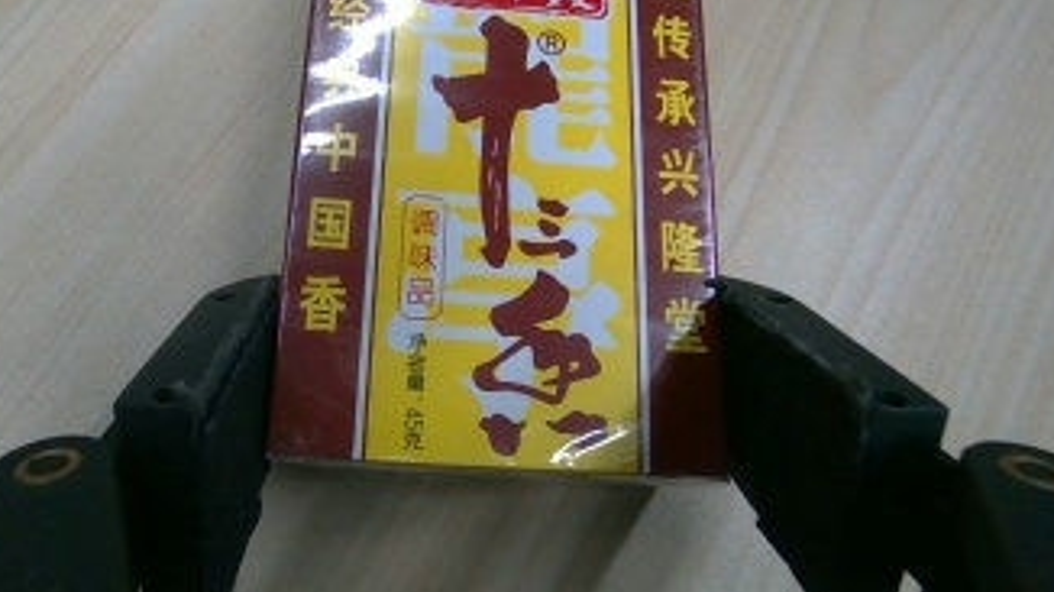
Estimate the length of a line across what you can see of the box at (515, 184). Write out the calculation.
Actual size ≈ 5.4 cm
Opposite edges: (292, 184), (709, 184)
Size in the image = 709 − 292 = 417 px
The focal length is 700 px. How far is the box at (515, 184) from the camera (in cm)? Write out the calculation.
Depth = focal length × actual size / size in the image = 700 × 5.4 / 417 = 9.1 cm
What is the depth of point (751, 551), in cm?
11.2
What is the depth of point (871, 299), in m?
0.12
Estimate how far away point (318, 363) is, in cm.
8.4
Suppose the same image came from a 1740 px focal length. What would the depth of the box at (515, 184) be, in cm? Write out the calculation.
Depth = focal length × actual size / size in the image = 1740 × 5.4 / 417 = 22.5 cm
